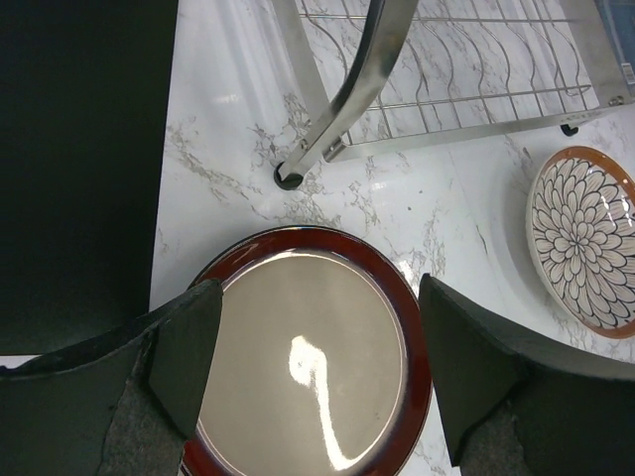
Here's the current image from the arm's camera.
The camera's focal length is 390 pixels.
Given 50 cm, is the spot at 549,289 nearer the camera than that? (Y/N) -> Y
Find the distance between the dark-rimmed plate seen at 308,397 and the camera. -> about 28.7 cm
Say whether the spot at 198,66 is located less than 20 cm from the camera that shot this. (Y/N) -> N
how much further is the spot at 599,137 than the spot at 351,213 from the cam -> about 17.0 cm
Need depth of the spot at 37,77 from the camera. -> about 25.4 cm
